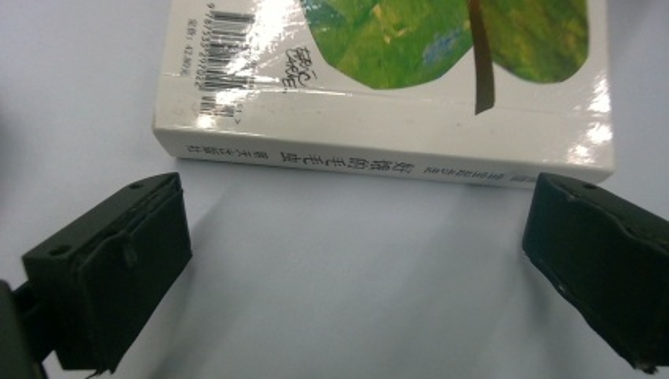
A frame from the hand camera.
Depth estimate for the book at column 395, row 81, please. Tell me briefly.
9.8 cm.
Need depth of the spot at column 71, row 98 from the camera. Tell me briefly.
11.4 cm.
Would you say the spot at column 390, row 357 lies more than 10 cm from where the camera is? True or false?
False.
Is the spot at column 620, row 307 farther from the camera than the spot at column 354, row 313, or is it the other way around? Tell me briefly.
The spot at column 354, row 313 is further.
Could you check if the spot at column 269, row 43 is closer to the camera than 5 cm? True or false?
False.
